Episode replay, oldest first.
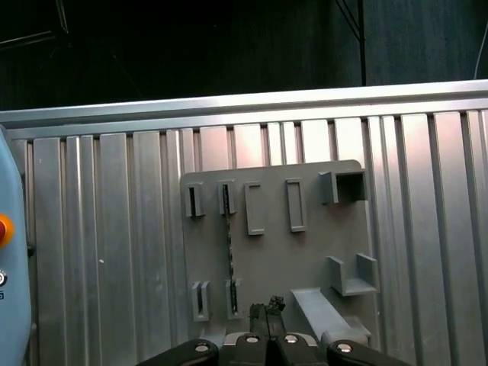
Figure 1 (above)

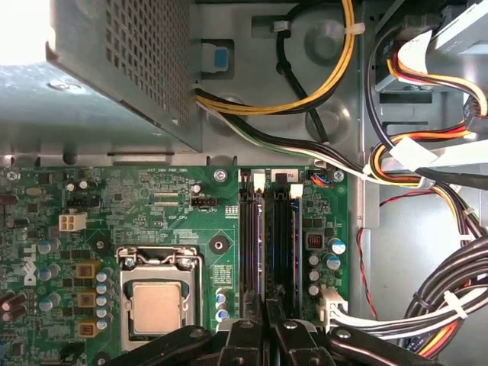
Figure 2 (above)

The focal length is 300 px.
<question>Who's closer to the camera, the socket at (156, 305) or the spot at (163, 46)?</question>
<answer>the spot at (163, 46)</answer>
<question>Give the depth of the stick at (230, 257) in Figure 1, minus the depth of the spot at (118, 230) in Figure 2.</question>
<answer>0.147 metres</answer>
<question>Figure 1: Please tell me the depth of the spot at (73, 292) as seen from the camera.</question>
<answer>about 0.344 metres</answer>
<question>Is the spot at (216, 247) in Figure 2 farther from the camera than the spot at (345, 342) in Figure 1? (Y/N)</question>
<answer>Y</answer>
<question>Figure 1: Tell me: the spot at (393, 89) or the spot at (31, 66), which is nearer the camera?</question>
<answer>the spot at (393, 89)</answer>
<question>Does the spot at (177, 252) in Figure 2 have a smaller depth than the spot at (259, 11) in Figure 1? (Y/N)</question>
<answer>Y</answer>
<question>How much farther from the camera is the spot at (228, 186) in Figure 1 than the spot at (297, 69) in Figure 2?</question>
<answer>0.127 metres</answer>
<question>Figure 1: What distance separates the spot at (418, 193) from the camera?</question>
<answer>about 0.352 metres</answer>
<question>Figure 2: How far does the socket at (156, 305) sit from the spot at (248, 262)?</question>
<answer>about 0.067 metres</answer>
